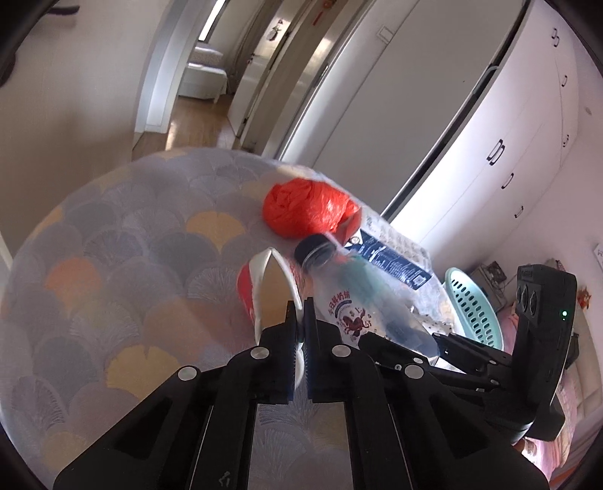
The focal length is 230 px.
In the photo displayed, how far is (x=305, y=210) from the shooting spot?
0.23 m

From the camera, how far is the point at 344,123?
100.6cm

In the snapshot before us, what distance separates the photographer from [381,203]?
80.5 cm

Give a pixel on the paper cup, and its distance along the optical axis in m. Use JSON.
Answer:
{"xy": [264, 298], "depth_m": 0.122}

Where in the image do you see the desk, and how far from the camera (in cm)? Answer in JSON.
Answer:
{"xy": [113, 302], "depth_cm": 12.1}

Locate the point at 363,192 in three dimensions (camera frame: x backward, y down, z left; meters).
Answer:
(-0.888, -0.228, -0.248)

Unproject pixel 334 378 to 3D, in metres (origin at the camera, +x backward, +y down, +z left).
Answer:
(-0.069, 0.044, -0.011)

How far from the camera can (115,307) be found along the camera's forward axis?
0.12m

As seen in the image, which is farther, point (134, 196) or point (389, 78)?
point (389, 78)

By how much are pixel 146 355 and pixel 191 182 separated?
7.76 inches

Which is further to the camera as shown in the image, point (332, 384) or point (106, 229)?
point (106, 229)

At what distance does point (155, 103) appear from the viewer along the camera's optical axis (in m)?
1.49

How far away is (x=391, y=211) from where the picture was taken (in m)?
0.78

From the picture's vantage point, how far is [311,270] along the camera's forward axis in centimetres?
21.0

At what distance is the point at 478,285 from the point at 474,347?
223.5cm

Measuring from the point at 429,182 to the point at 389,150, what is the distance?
0.20 metres

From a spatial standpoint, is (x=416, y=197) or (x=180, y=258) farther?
(x=416, y=197)

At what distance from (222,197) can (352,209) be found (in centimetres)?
15.6

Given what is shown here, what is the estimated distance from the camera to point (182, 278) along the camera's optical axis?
6.44 inches
